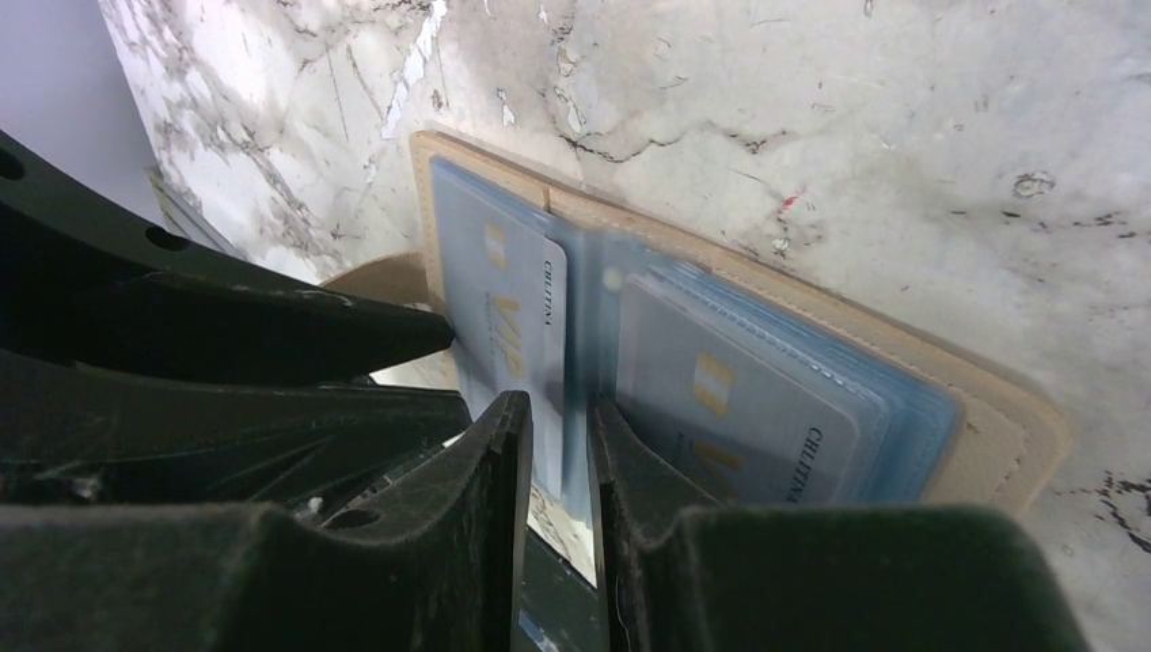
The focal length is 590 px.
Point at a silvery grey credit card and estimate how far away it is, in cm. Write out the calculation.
Position in the image: (753, 435)
Edge pixels: (619, 349), (837, 488)
Size in the image = √((837 - 619)² + (488 - 349)²) = 259 px
Actual size ≈ 5.2 cm
Depth = focal length × actual size / size in the image = 590 × 5.2 / 259 = 11.8 cm
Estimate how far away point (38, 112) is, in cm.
47.1
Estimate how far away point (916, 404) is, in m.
0.09
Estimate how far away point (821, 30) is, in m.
0.08
